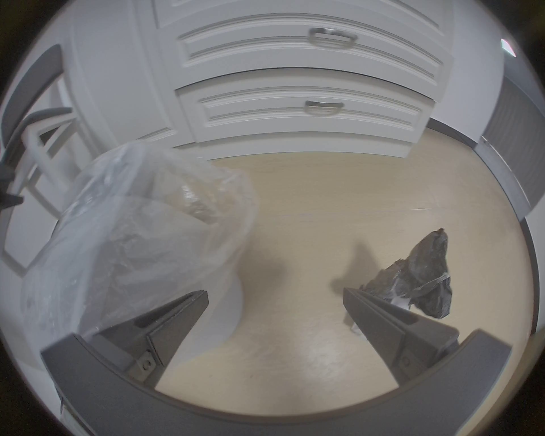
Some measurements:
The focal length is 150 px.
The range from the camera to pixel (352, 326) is 0.205 m.
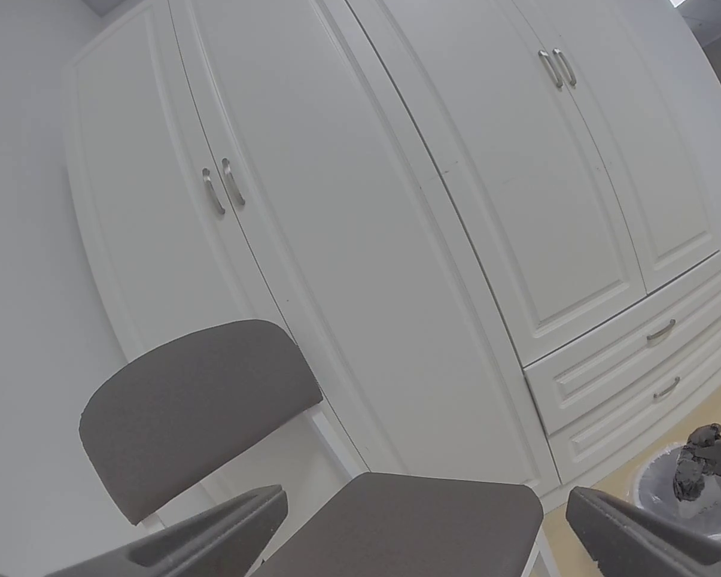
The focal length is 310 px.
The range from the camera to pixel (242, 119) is 0.622 m.
